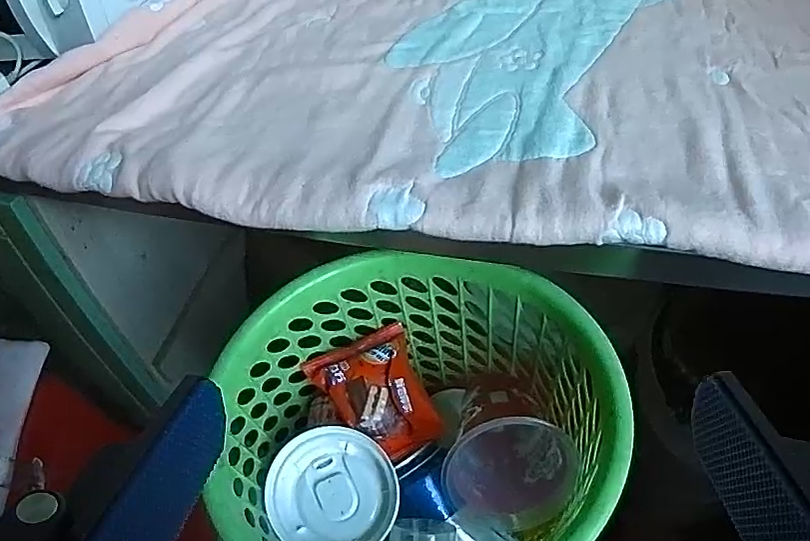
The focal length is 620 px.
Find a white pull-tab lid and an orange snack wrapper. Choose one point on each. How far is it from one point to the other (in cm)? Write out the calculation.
White pull-tab lid: at (331, 495), depth ≈ 37.7 cm
Orange snack wrapper: at (372, 381), depth ≈ 42.7 cm
Offset across the image ≈ 7.3 cm
Depth offset = 42.7 - 37.7 = 5.0 cm
Distance = √(offset across the image² + depth offset²) = √(7.3² + 5.0²) = 8.8 cm
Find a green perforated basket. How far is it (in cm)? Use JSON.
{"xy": [584, 330], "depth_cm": 38.6}
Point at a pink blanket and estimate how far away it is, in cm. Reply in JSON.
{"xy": [555, 29], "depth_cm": 54.4}
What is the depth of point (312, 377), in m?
0.439
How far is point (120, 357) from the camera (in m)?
0.691
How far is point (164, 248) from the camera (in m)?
0.759
